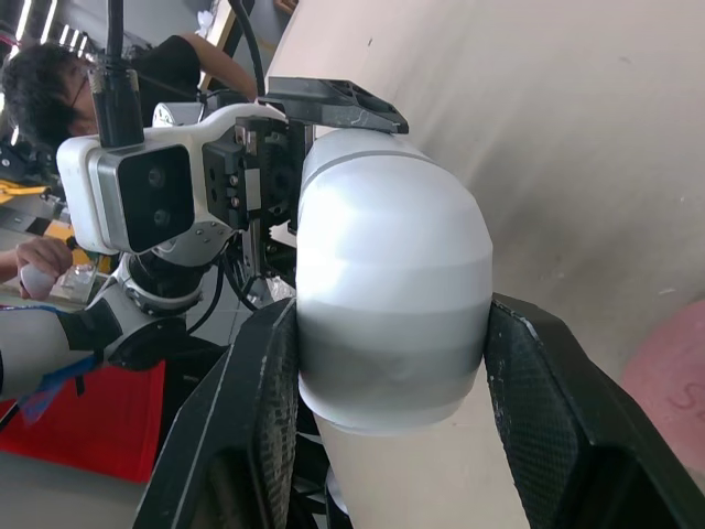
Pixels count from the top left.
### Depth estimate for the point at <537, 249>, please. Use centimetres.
18.3 centimetres

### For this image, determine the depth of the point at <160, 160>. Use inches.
6.8 inches

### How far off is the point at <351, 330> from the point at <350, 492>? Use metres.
0.197 metres

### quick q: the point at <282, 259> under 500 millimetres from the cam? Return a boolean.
true

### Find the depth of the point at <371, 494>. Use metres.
0.229 metres

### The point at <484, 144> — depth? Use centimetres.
22.9 centimetres

